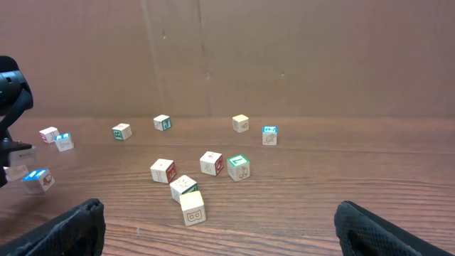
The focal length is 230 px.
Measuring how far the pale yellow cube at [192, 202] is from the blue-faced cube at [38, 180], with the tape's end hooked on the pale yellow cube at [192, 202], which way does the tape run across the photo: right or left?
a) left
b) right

a)

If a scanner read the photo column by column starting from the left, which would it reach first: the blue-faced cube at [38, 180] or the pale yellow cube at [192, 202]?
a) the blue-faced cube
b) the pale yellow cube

a)

